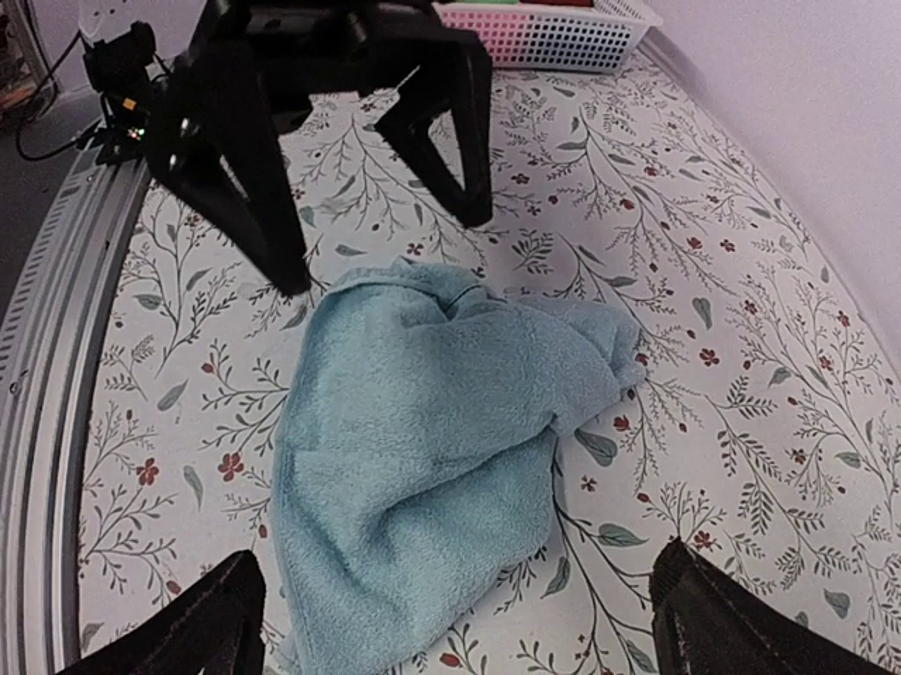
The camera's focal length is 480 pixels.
The jaws are nearer to one of the floral cloth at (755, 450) and the pale blue towel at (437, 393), namely the pale blue towel.
